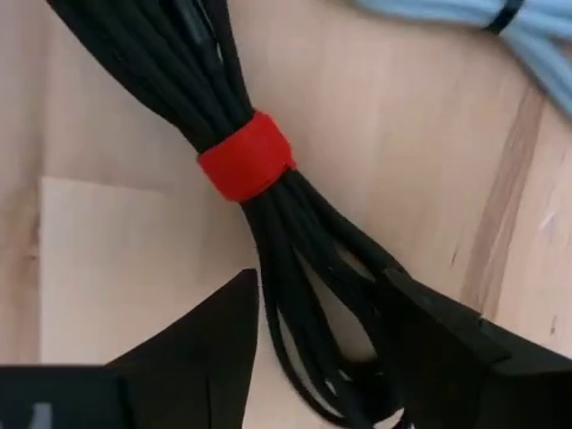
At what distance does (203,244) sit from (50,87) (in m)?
0.06

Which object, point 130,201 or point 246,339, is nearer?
point 246,339

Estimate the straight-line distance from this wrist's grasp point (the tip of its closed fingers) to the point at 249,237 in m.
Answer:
0.02

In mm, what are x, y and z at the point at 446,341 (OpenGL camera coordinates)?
(30, -24, -72)

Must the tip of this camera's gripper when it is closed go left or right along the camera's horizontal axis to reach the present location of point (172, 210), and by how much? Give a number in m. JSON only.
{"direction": "left", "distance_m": 0.042}

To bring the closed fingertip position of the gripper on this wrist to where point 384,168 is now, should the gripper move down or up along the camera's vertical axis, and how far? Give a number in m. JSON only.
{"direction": "up", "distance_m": 0.032}

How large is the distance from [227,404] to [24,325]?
77 millimetres

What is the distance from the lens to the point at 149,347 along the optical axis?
6.2 centimetres

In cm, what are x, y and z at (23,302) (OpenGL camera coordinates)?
(-7.5, -2.5, -10.9)

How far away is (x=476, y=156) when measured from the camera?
0.11 metres

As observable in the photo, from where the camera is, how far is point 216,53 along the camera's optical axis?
0.09 m

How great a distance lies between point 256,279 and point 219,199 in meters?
0.03

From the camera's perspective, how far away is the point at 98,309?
0.366ft

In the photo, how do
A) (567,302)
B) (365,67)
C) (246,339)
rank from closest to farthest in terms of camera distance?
(246,339) < (365,67) < (567,302)

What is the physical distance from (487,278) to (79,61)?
13.1 cm

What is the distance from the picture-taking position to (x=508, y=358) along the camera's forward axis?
6.1 centimetres

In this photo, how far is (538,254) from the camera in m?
0.12

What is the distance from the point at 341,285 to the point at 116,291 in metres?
0.06

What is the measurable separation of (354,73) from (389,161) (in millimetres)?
26

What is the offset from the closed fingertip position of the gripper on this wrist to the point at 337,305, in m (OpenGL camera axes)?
(0.004, -0.008, -0.004)

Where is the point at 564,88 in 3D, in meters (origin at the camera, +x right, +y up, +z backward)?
(0.075, 0.034, -0.103)

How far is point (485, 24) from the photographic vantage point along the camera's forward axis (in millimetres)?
99

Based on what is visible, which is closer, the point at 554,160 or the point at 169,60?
the point at 169,60

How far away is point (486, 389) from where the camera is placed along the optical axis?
0.06 m

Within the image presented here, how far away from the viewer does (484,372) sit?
6.1 cm

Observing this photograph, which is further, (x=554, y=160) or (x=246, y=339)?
(x=554, y=160)

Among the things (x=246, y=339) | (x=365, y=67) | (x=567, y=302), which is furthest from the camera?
(x=567, y=302)
